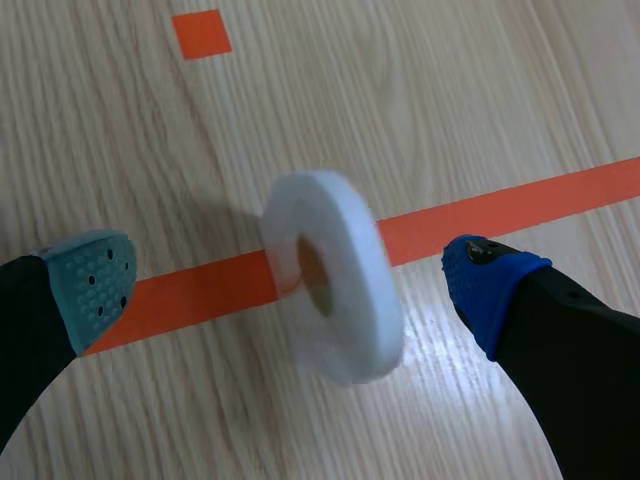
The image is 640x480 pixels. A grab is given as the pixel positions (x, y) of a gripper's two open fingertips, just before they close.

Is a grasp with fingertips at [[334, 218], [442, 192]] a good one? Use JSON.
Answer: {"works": false, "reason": "finger_hits_object"}

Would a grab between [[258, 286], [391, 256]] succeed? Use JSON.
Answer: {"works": true}

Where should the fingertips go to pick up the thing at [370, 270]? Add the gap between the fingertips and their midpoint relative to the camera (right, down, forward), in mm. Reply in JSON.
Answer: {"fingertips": [[264, 293], [386, 255]], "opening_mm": 34, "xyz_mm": [1, 9, 101]}

